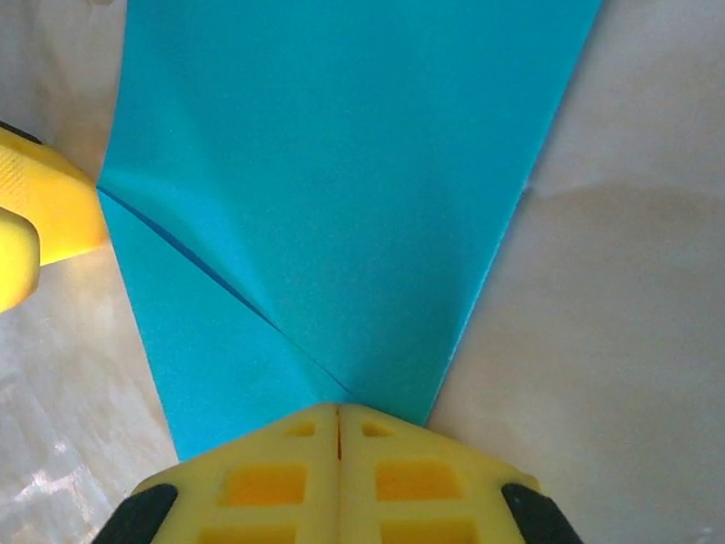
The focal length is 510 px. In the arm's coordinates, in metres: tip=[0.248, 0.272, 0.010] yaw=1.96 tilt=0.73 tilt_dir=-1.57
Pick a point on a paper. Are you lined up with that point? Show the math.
Paper: pixel (347, 117)
Where the gripper would land if lowered vertically: (344, 426)
Gap right in the picture ≈ 0.001 m
Gap up in the picture ≈ 0.056 m
Picture right, in the arm's axes = (cos(yaw), sin(yaw)) = (cos(1.96), sin(1.96)) = (-0.379, 0.925)
Picture up, in the arm's axes = (-sin(yaw), cos(yaw)) = (-0.925, -0.379)
Move = gap right × picture right + gap up × picture up = 0.001 × (-0.379, 0.925) + 0.056 × (-0.925, -0.379) = (-0.052, -0.020) m
New position = tip + move = (0.248, 0.272) + (-0.052, -0.020) = (0.196, 0.252) m
Length of the move = √((-0.052)² + (-0.020)²) = 0.056 m
Lined up (within 0.02 m)? 0.056 ≥ 0.02, so no
